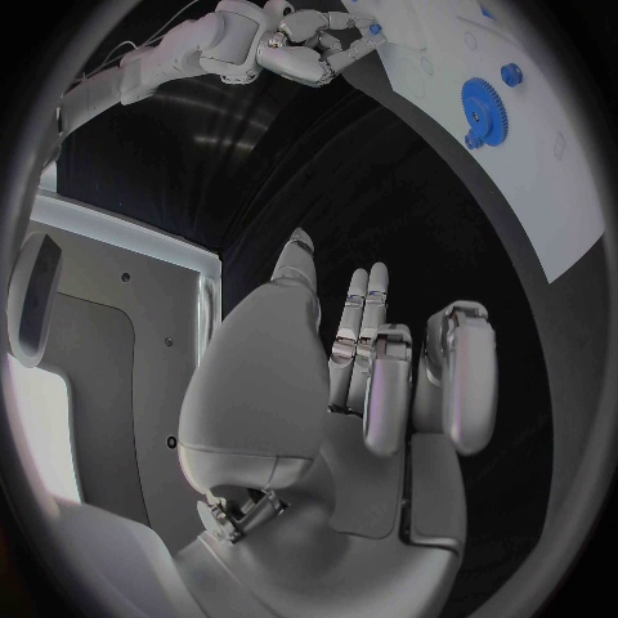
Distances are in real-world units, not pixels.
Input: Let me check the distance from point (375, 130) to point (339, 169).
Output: 22.2 centimetres
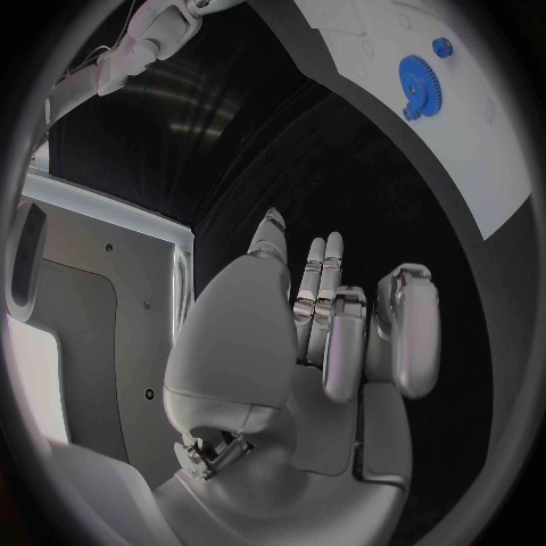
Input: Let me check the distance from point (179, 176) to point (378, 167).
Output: 142.0 centimetres
